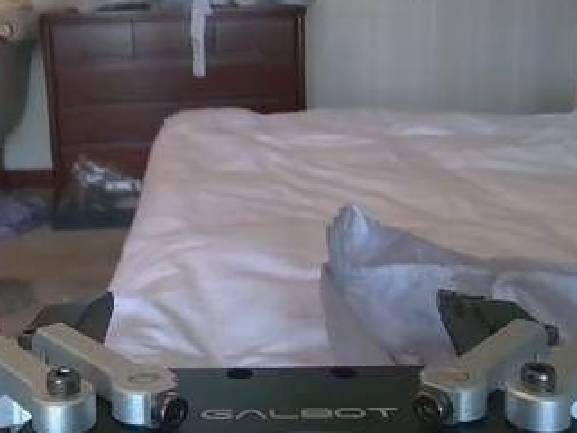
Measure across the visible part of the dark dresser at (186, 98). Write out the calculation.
True size: about 114.8 cm
Edges: (50, 101), (304, 96)
Size in the image = sqrt((304 - 50)^2 + (101 - 96)^2) = 254 px
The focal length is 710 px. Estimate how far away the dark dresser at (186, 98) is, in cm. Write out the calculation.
Depth = focal length * true size / size in the image = 710 * 114.8 / 254 = 320.9 cm
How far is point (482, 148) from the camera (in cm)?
130.5
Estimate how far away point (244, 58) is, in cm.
320.2
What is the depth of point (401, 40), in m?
3.74
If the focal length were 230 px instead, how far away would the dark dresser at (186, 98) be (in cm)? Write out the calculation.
Depth = focal length * true size / size in the image = 230 * 114.8 / 254 = 104.0 cm
